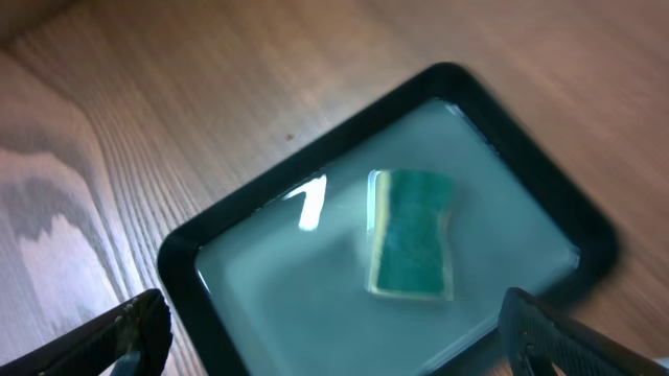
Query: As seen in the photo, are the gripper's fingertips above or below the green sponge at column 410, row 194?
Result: The gripper's fingertips appear below the green sponge at column 410, row 194 in the photo.
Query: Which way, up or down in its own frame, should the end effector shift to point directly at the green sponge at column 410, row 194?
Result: The gripper should go down.
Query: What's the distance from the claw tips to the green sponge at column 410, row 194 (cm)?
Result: It measures 15.8 centimetres.
